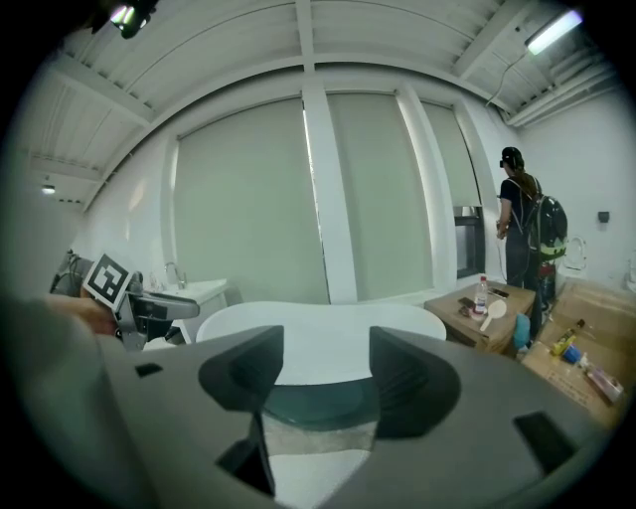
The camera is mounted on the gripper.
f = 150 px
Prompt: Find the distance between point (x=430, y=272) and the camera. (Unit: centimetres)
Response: 125.1 cm

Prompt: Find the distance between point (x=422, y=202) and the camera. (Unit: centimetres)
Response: 120.0 cm

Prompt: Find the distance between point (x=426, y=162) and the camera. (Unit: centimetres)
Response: 106.9 cm

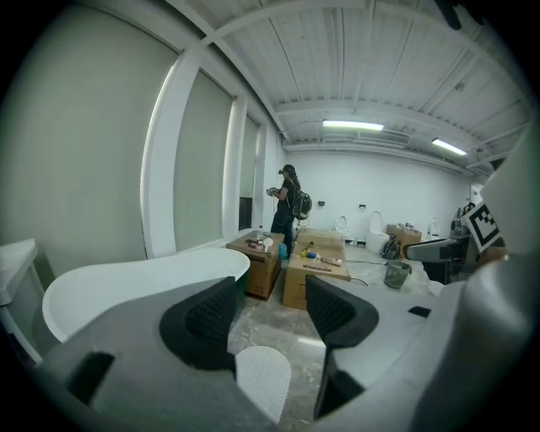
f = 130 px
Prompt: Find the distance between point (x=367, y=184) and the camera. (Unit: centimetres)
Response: 293.3 cm

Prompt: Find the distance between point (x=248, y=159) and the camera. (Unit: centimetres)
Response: 218.5 cm

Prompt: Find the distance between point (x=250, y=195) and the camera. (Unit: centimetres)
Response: 241.2 cm

